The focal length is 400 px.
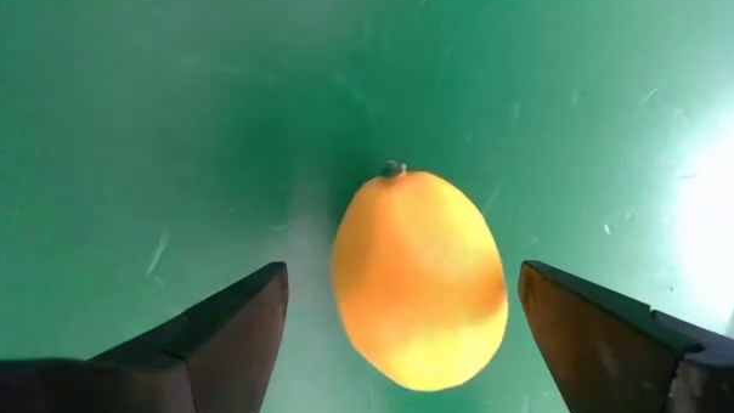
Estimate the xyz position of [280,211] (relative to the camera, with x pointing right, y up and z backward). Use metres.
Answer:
(-0.030, -0.002, -0.138)

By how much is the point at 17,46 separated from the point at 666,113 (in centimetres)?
21.7

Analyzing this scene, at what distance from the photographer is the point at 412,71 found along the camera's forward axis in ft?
0.427

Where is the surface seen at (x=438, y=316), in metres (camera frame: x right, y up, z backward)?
(0.019, -0.029, -0.104)

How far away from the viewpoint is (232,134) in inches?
5.04

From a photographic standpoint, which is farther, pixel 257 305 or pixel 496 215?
pixel 496 215

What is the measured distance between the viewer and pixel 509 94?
138 millimetres

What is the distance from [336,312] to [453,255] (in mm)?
65

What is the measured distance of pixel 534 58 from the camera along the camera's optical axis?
0.135 meters

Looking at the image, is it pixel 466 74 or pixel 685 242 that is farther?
pixel 685 242

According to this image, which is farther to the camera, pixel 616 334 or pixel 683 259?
pixel 683 259

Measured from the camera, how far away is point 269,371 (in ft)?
0.301

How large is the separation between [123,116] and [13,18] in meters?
0.035

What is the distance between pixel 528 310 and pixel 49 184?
146mm

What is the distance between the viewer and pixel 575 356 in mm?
81

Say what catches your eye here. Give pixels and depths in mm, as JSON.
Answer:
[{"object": "yellow lemon", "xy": [419, 281], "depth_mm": 104}]

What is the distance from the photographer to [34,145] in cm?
12.0

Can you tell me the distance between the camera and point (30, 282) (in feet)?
0.434
